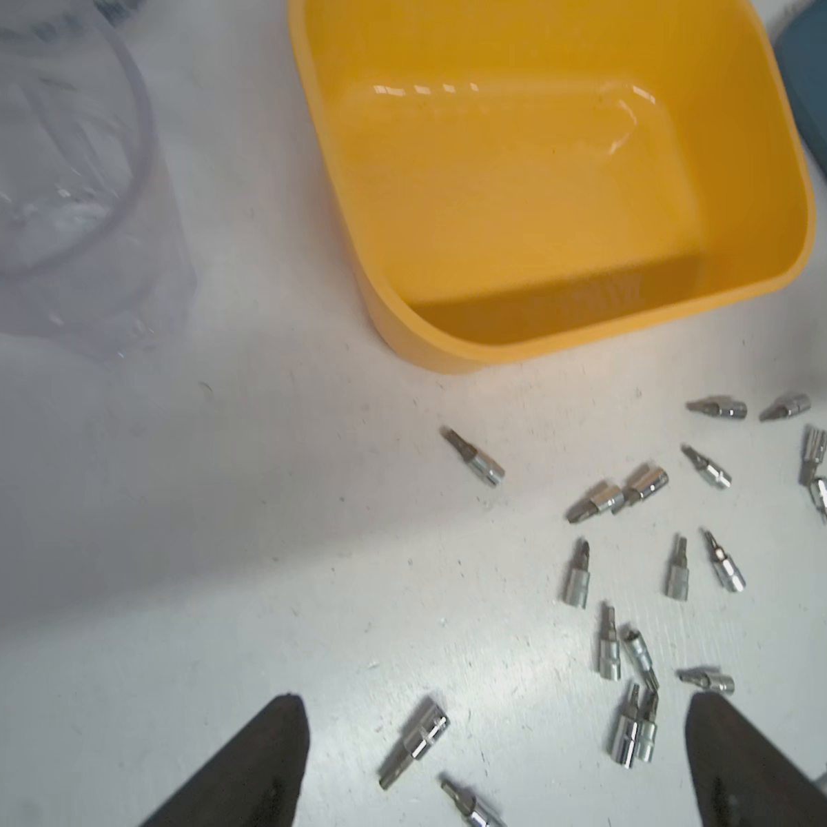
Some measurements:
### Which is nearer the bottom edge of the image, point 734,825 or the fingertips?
point 734,825

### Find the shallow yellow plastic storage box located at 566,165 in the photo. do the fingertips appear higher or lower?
lower

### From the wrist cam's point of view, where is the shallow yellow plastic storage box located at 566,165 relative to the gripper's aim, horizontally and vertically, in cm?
6.7 to the right and 9.6 up

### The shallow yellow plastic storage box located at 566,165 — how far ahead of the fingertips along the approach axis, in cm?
26.0

